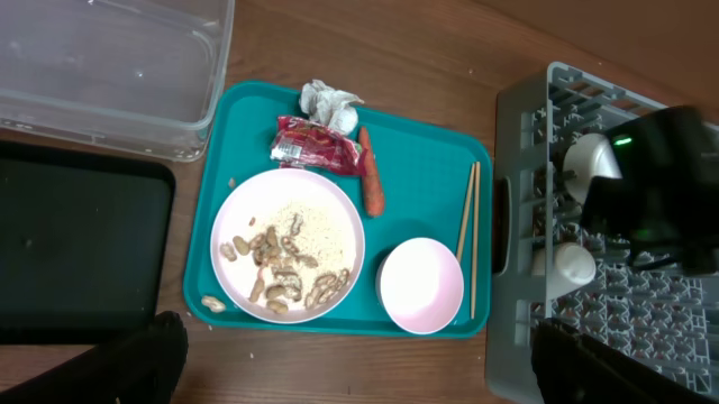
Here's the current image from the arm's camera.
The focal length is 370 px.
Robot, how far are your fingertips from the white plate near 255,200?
37.4 cm
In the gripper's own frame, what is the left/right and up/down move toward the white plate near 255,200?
left: 12.9 cm, down: 12.0 cm
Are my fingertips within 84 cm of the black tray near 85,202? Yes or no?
yes
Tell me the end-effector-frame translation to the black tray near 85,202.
left: 29.9 cm, down: 10.0 cm, forward: 28.1 cm
